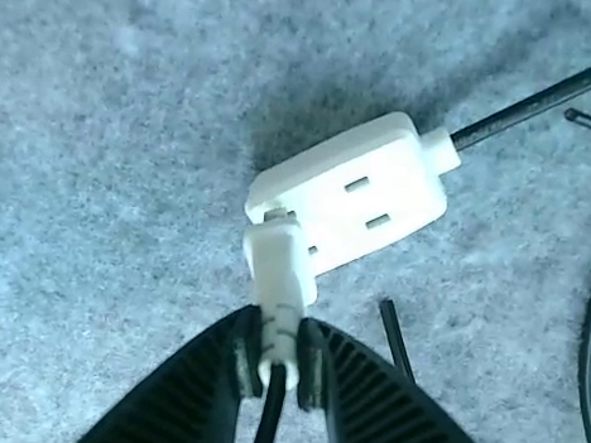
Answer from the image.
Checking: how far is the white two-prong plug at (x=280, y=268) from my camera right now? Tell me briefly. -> Depth: 129 millimetres.
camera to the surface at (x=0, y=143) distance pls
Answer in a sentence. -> The depth is 163 millimetres.
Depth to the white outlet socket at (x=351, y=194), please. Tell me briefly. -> About 144 millimetres.
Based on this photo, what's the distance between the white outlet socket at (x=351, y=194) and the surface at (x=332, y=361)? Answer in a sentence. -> I'd say 50 millimetres.
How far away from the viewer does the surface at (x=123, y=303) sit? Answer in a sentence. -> It's roughly 189 millimetres from the lens.
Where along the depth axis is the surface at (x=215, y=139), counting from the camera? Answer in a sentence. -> It's roughly 158 millimetres from the lens.
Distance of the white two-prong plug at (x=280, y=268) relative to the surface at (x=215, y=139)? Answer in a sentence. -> The distance is about 48 millimetres.
